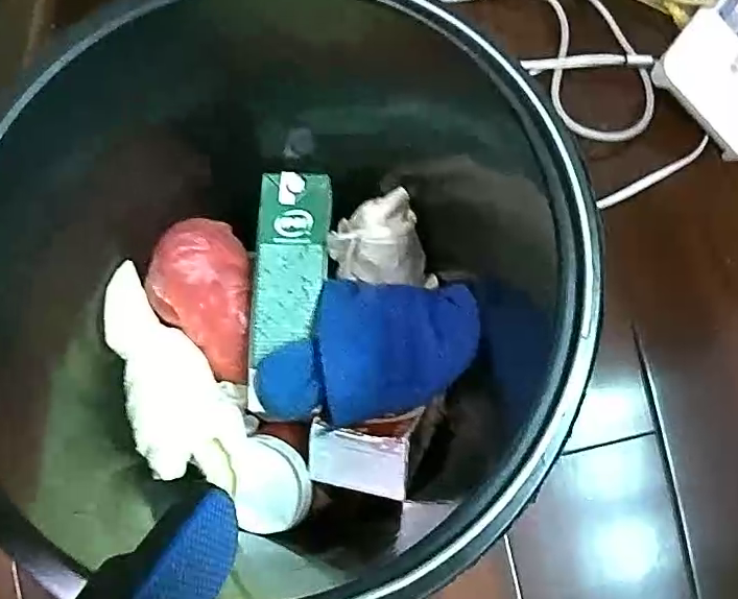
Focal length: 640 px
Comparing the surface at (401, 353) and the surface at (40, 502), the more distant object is the surface at (401, 353).
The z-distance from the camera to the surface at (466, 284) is 32.4 centimeters.
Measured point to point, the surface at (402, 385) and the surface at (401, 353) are 1.5 centimeters apart.
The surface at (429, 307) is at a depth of 31.3 centimeters.
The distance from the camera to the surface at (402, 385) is 30.4 centimeters.
